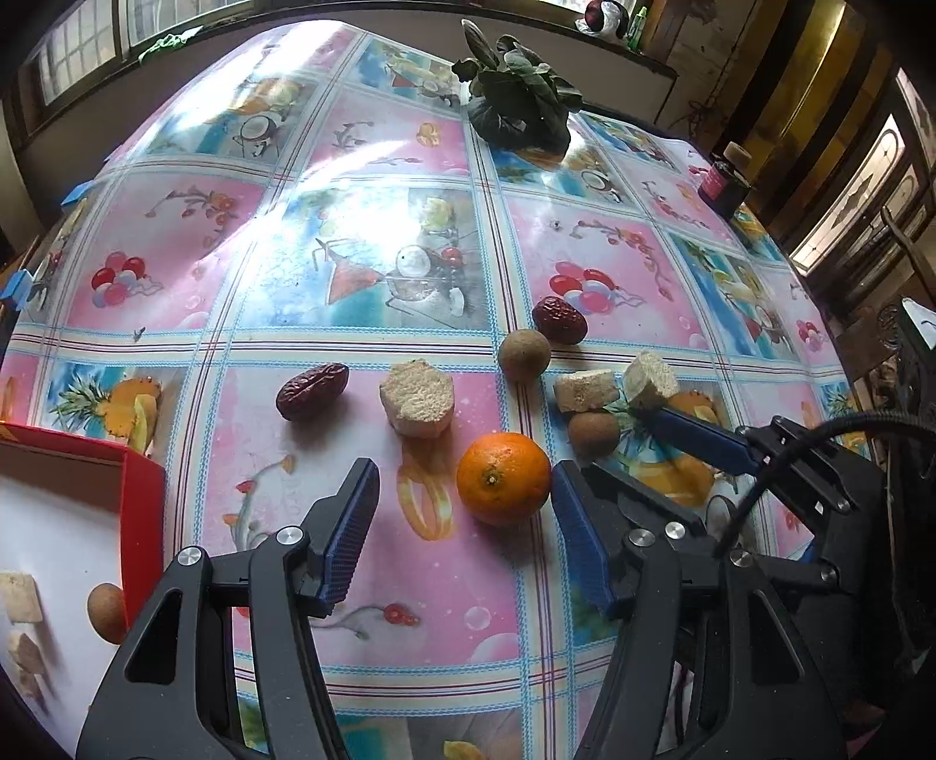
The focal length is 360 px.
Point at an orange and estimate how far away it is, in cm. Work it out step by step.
Location: (502, 479)
Opposite edges: (456, 479), (550, 479)
Size in pixels = 550 - 456 = 94 px
Real size: about 3.2 cm
Depth = focal length * real size / size in pixels = 360 * 3.2 / 94 = 12.3 cm
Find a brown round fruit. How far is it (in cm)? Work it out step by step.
Location: (525, 355)
Opposite edges: (497, 356), (550, 356)
Size in pixels = 550 - 497 = 53 px
Real size: about 2.3 cm
Depth = focal length * real size / size in pixels = 360 * 2.3 / 53 = 15.6 cm
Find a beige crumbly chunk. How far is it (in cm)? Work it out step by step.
Location: (417, 394)
Opposite edges: (417, 359), (417, 437)
Size in pixels = 437 - 359 = 78 px
Real size: about 3.0 cm
Depth = focal length * real size / size in pixels = 360 * 3.0 / 78 = 13.8 cm
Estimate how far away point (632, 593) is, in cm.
6.2
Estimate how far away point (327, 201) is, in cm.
20.5
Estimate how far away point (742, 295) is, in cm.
24.6
